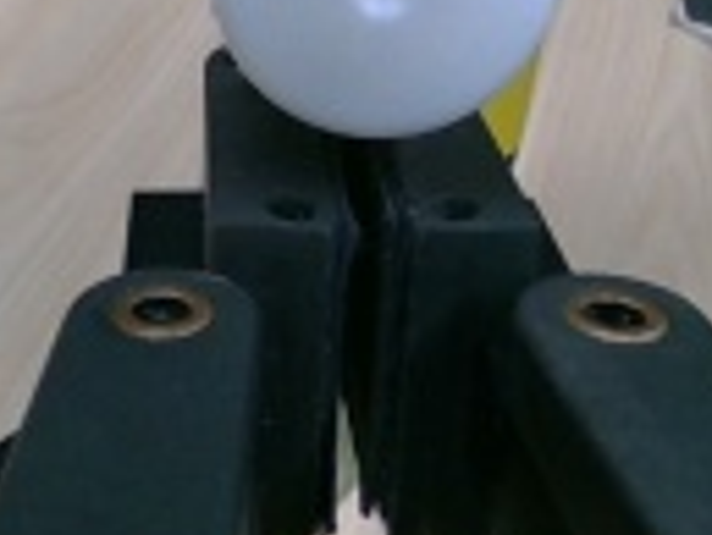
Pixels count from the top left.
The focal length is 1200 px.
The z-distance from the camera to point (587, 278) is 82 mm.
The z-distance from the camera to point (665, 366) is 74 mm.
The z-distance from the camera to point (444, 162) is 93 mm.
The z-distance from the camera to point (212, 273) is 85 mm.
The z-distance from the camera to point (129, 85) is 354 mm.
